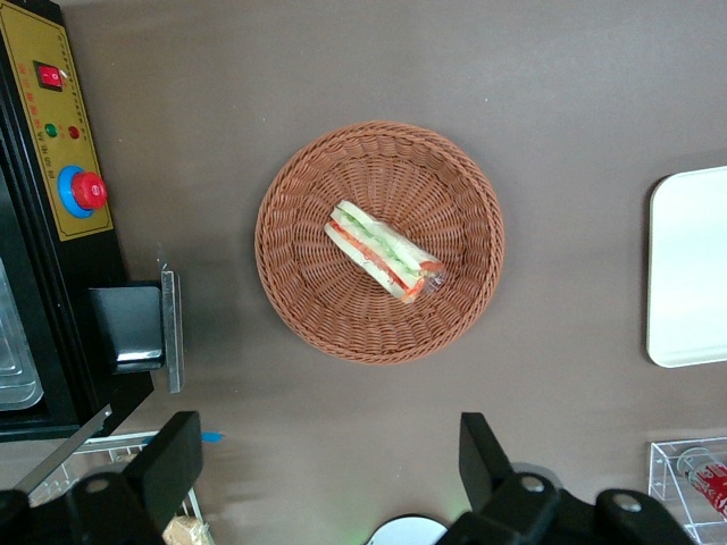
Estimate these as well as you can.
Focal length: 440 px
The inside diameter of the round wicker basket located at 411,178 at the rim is 0.274 metres.
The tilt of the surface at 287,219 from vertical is 33°.
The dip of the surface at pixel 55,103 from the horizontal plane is 89°.
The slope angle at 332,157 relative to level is 60°.
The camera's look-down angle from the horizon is 74°.
